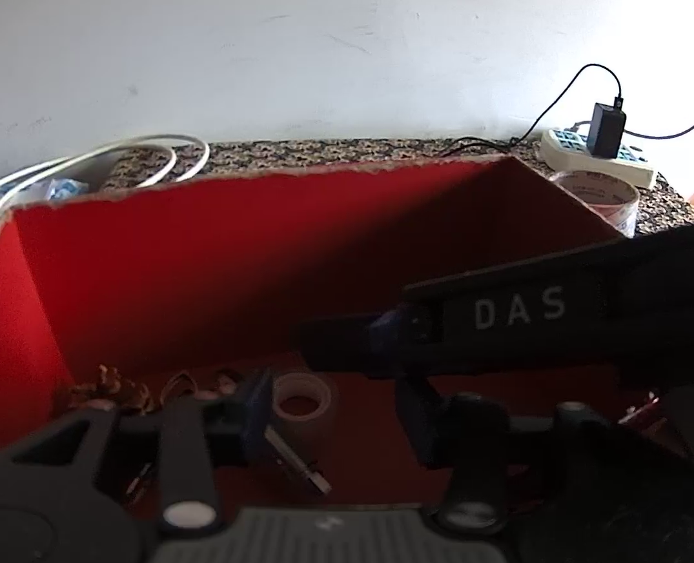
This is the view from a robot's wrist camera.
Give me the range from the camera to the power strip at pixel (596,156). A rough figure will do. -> approximately 55 centimeters
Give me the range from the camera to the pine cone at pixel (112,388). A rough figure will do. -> approximately 21 centimeters
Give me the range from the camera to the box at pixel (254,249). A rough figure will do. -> approximately 25 centimeters
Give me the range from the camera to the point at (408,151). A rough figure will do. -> approximately 60 centimeters
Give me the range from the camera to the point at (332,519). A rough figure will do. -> approximately 6 centimeters
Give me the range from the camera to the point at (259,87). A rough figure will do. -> approximately 57 centimeters
